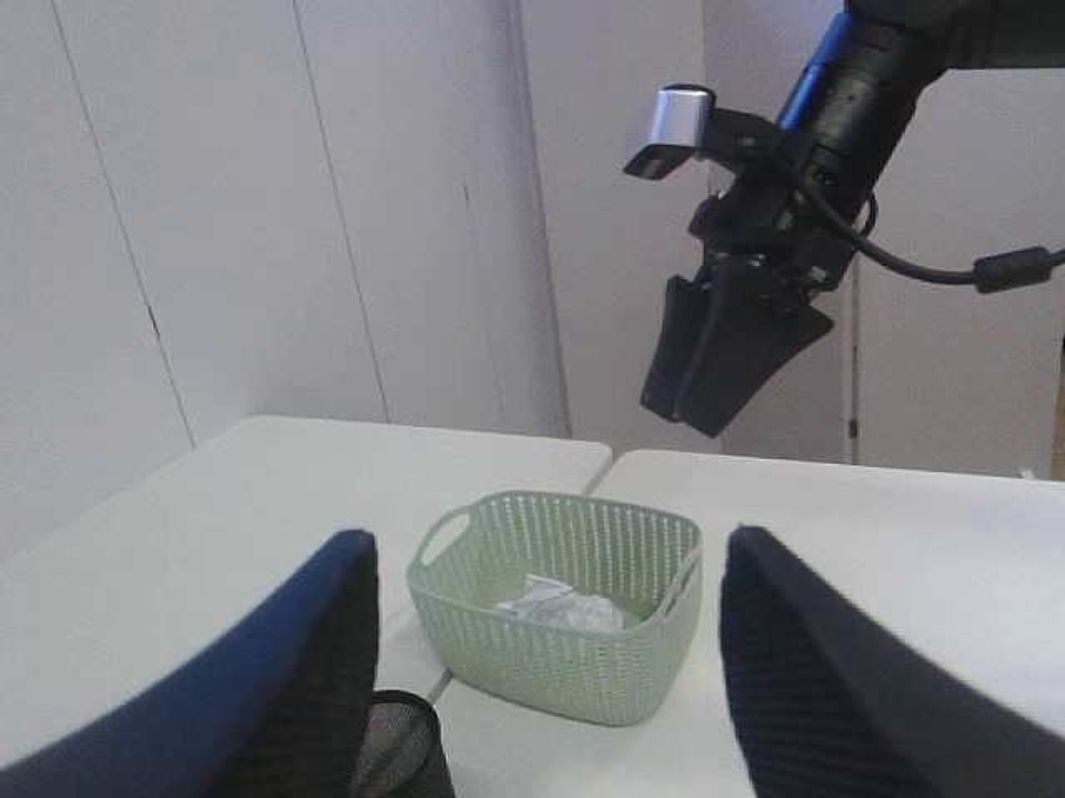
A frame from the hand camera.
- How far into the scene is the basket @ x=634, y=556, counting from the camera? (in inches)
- Approx. 26.4 in
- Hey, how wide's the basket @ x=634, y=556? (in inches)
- Approx. 8.5 in
